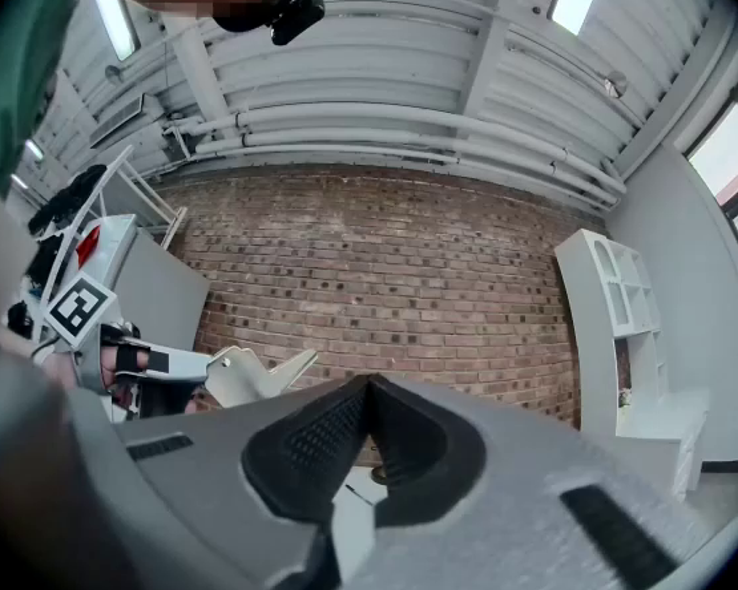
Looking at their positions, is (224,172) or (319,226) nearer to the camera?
(319,226)

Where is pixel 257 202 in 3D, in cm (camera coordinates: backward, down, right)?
(-117.3, -62.1, -76.5)

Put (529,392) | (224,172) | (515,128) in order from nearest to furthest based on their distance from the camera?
(529,392)
(515,128)
(224,172)

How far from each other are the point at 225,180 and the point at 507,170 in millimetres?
2215

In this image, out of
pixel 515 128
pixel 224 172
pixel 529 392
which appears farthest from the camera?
pixel 224 172

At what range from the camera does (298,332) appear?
0.922 metres

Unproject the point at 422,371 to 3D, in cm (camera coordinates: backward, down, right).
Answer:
(-88.0, 35.4, 24.3)

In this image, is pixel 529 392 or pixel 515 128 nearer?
pixel 529 392

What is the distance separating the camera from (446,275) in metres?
1.032

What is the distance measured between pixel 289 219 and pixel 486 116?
157.7 cm

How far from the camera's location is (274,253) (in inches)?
41.40

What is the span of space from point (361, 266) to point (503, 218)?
1.061 m

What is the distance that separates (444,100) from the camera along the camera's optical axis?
99.9 cm

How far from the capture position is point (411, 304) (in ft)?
3.210

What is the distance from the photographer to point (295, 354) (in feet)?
2.917

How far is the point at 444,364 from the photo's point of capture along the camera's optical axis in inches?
35.07

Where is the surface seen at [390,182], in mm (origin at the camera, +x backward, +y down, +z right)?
(-1245, -772, 147)

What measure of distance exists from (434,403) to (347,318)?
0.885 meters

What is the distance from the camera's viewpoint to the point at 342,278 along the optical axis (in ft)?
3.327

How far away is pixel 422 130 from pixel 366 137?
1.519ft

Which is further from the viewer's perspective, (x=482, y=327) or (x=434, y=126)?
(x=434, y=126)

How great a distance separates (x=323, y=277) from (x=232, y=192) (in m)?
1.058

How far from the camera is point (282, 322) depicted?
0.933 meters
